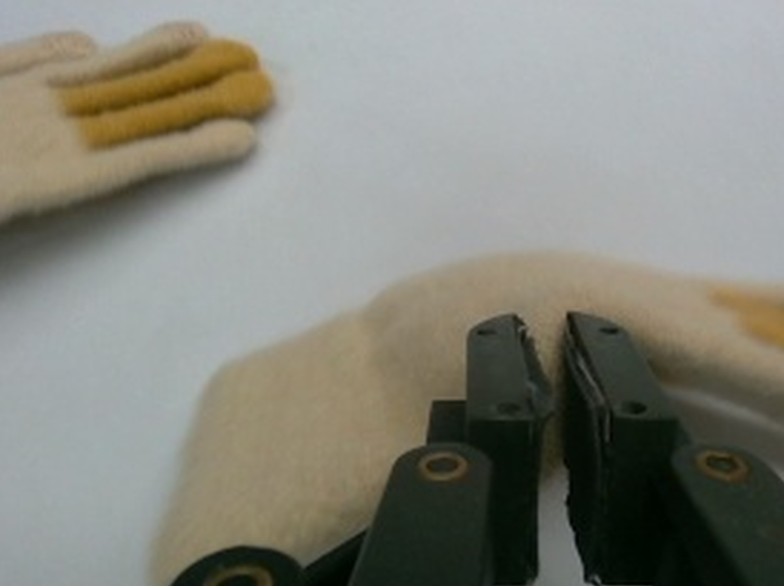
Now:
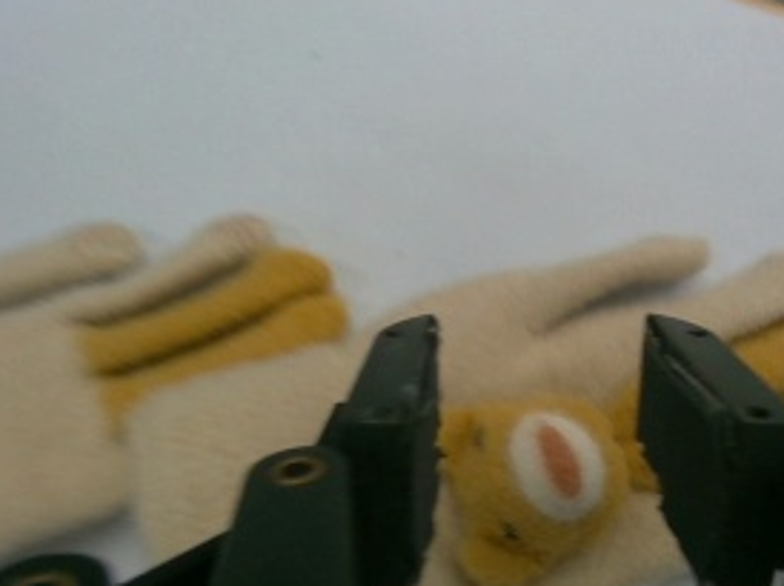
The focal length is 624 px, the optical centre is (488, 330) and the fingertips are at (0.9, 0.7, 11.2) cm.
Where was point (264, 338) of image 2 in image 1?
[207, 95]
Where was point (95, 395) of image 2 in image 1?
[71, 125]
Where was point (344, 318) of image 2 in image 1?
[269, 87]
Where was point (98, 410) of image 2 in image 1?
[73, 132]
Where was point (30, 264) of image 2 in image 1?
[11, 53]
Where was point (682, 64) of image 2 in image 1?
out of view
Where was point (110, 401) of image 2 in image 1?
[82, 130]
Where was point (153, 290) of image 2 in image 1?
[113, 64]
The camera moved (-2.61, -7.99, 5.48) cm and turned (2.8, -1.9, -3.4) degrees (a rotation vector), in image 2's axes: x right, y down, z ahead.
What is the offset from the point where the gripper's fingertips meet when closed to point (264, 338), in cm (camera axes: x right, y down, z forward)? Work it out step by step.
Same point in image 1: (207, 95)
Lens distortion: small
Corrected for the turn = (207, 95) rotated by (-2.8, 1.9, 3.4) degrees = (249, 117)
Parallax in y = 117 - 338 = -221 px
Pixels from centre = 117 - 330 = -213 px
Depth = (focal length * move down - pixels from centre * move ahead) / parallax = (624 * (-7.99) - (-213) * 5.48) / (-221) = (-4985.76 - (-1167.24)) / (-221) = -3818.52 / (-221) = 17.3 cm
Right of the camera = (x - centre x) * depth / focal length = (264 - 488) * 17.3 / 624 = -6.2 cm
Down from the camera = (y - centre y) * depth / focal length = (338 - 330) * 17.3 / 624 = 0.2 cm
Offset = (right, down, depth) - fingertips = (-6.2, 0.2, 17.3) - (0.9, 0.7, 11.2) = (-7.1, -0.5, 6.1) cm
If I closed now, would that point be between the fingertips? no
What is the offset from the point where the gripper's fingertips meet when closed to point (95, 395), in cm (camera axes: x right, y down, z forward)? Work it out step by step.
Same point in image 1: (71, 125)
Lens distortion: small
Corrected for the turn = (71, 125) rotated by (-2.8, 1.9, 3.4) degrees = (118, 139)
Parallax in y = 139 - 395 = -256 px
Pixels from centre = 139 - 330 = -191 px
Depth = (focal length * move down - pixels from centre * move ahead) / parallax = (624 * (-7.99) - (-191) * 5.48) / (-256) = (-4985.76 - (-1046.68)) / (-256) = -3939.08 / (-256) = 15.4 cm
Right of the camera = (x - centre x) * depth / focal length = (95 - 488) * 15.4 / 624 = -9.7 cm
Down from the camera = (y - centre y) * depth / focal length = (395 - 330) * 15.4 / 624 = 1.6 cm
Offset = (right, down, depth) - fingertips = (-9.7, 1.6, 15.4) - (0.9, 0.7, 11.2) = (-10.6, 0.9, 4.2) cm
If I closed now, would that point be between the fingertips? no
